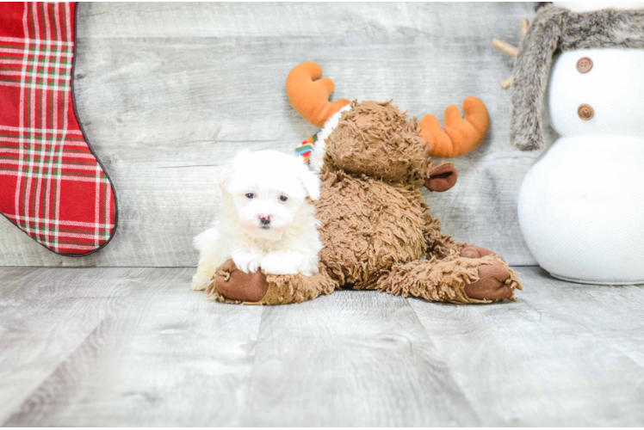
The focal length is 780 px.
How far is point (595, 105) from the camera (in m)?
0.991
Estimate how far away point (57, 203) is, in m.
1.092
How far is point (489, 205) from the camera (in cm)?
115.5
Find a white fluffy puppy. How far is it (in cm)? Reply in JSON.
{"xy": [263, 218], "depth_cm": 87.1}
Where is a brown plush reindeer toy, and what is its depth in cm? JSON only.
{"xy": [379, 205], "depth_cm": 99.5}
